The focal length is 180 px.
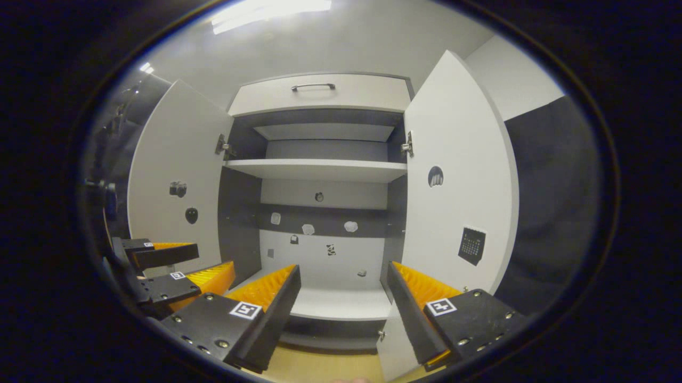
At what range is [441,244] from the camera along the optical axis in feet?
0.660

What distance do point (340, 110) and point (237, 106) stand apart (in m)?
0.321

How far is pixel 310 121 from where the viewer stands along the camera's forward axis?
0.461m

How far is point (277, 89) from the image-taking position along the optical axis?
38.2 centimetres

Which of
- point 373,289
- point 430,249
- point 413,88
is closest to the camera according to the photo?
point 430,249

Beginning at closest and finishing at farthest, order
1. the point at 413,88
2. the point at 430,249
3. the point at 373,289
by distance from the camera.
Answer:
the point at 430,249 < the point at 413,88 < the point at 373,289

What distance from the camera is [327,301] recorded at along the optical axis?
48.2 cm

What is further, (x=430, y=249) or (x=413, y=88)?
(x=413, y=88)

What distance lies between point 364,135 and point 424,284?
0.581 m

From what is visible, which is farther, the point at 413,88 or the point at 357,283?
the point at 357,283

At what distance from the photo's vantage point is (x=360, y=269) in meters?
0.606

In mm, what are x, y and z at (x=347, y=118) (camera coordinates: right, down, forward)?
(14, -248, 436)

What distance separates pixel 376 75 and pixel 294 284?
57.0 centimetres

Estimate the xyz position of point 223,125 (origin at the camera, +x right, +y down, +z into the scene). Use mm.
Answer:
(-328, -220, 350)

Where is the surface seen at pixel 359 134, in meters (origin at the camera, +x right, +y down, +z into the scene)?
(0.063, -0.248, 0.574)

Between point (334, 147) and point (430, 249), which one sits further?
point (334, 147)

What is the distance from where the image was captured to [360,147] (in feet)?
2.108

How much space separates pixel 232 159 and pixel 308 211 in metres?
0.343

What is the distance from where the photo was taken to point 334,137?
0.612m

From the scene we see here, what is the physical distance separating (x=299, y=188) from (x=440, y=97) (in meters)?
0.559

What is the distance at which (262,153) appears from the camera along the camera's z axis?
61.2 cm

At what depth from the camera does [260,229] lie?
0.624 meters

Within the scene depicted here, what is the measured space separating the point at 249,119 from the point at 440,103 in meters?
0.501
